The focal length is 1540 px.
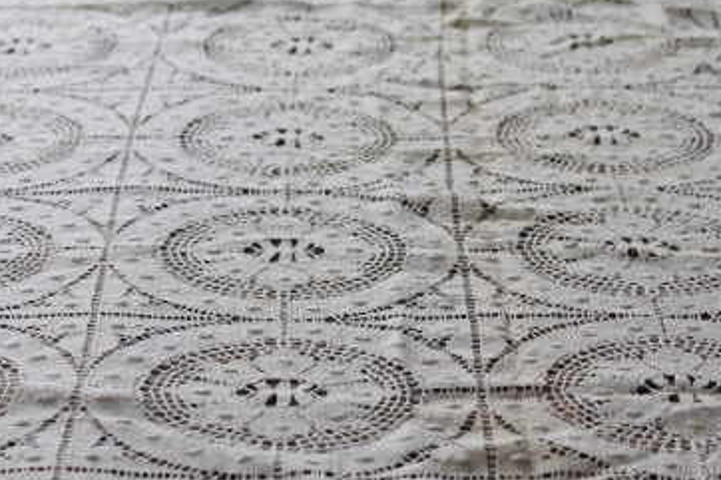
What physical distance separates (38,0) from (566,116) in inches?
19.0

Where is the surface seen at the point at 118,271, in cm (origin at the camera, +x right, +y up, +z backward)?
(-15, -2, -93)

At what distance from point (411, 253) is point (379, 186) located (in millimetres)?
93

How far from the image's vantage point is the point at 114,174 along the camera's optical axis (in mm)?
1044

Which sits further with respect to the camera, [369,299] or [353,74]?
[353,74]

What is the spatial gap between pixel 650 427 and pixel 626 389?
0.11 feet

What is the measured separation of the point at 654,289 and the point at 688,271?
3cm

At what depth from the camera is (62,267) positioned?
935 mm

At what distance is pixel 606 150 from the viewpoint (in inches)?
42.6

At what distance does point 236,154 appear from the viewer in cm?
107

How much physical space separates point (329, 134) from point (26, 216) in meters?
0.23

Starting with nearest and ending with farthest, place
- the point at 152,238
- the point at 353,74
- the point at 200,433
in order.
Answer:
the point at 200,433, the point at 152,238, the point at 353,74

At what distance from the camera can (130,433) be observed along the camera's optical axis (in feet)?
2.58

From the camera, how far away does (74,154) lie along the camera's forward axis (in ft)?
3.52

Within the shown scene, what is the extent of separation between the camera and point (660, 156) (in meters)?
1.07

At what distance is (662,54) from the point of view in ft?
4.04

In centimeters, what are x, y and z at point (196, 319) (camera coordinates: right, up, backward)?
(-9, -5, -88)

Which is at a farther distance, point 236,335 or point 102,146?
point 102,146

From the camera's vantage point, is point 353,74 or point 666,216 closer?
point 666,216

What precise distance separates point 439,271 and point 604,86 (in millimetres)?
312

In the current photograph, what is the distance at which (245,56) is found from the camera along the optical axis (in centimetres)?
122

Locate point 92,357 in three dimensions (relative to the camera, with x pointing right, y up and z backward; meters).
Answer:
(-0.15, -0.06, -0.85)

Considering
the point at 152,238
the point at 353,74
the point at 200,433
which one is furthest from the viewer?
the point at 353,74
